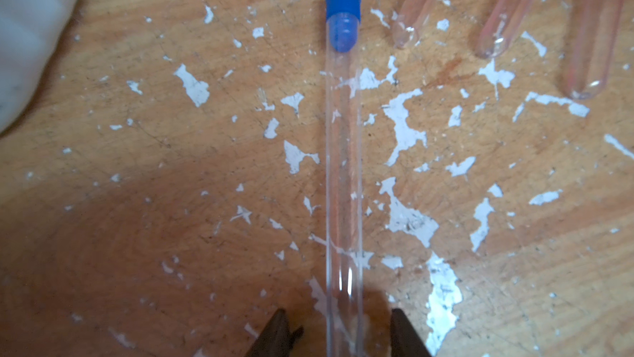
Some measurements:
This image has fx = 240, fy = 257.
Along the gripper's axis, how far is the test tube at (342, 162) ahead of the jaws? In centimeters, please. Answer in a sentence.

Looking down the gripper's axis, the fingertips are behind the test tube at (342, 162) by 3.3 cm.

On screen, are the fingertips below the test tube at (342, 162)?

Yes.

